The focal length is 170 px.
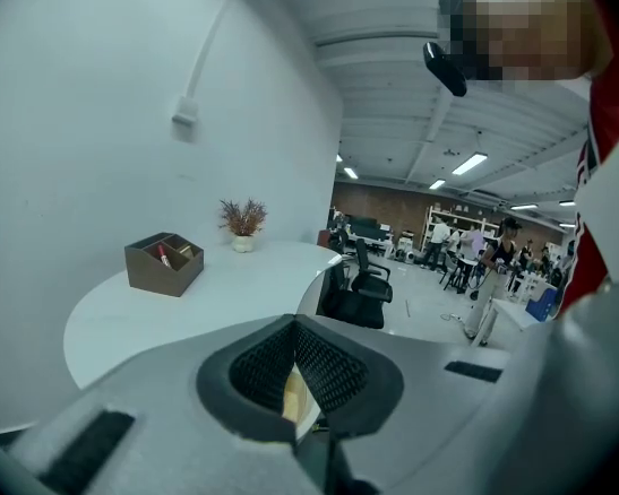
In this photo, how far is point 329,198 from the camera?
2.258 m

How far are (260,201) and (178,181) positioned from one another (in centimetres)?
54.5

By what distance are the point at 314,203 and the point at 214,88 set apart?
1.411 metres

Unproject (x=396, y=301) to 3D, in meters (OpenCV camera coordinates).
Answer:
(1.477, 0.923, 2.724)

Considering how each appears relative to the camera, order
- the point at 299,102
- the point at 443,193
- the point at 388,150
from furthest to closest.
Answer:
the point at 443,193 → the point at 388,150 → the point at 299,102

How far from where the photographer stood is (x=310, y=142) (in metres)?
1.414

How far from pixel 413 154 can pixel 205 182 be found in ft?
13.759

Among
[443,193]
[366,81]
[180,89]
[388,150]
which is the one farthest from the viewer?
[443,193]

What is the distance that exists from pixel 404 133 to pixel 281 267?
3403mm

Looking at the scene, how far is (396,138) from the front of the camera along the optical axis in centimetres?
264.1

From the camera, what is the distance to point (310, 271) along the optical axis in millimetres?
722

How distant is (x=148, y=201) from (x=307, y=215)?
55.53 inches

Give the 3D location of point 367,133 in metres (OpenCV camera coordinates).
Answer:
(1.192, -2.227, 2.894)

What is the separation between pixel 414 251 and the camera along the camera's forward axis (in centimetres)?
505.4

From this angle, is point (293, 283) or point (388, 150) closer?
point (293, 283)

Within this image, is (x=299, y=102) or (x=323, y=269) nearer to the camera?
(x=323, y=269)

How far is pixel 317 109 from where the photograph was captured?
135.2 centimetres

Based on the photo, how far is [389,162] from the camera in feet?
13.160

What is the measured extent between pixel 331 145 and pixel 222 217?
1.686 meters

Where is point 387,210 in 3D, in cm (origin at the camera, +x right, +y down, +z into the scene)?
(236.0, -107.2, 485.5)

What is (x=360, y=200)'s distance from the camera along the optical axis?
4879 mm

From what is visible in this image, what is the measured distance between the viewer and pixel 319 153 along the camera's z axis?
1638 mm

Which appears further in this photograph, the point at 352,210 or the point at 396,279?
the point at 352,210
